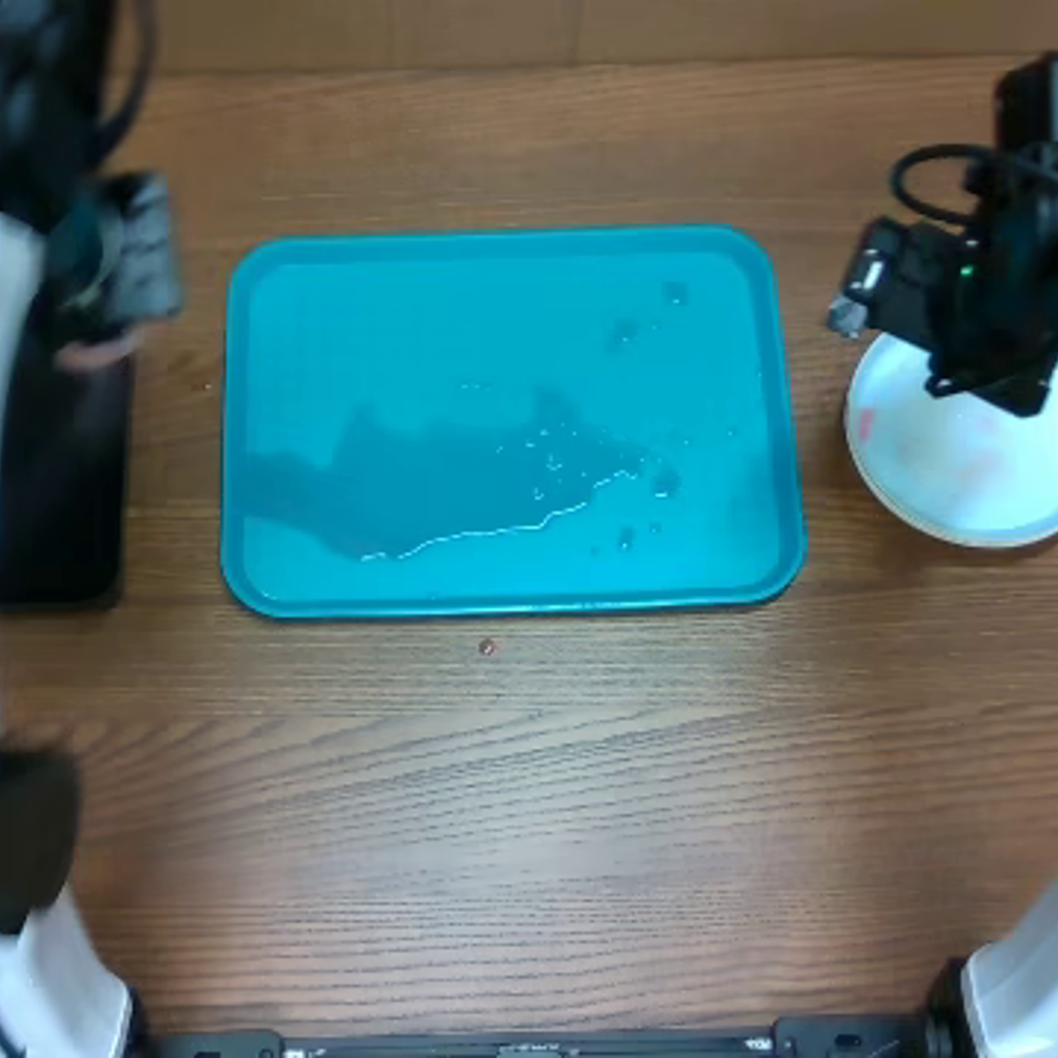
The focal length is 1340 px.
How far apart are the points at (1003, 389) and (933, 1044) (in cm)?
35.4
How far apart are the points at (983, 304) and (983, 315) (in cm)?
0.7
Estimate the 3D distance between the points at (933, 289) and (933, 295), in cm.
0.4
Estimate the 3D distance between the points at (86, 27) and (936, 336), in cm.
47.3
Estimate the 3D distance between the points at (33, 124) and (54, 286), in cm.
12.6
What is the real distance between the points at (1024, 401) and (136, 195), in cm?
50.0
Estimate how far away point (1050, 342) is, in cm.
74.5
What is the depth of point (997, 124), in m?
0.668
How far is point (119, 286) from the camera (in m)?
0.598
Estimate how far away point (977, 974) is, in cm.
67.6
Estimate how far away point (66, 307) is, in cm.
57.2
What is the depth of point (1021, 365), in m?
0.742
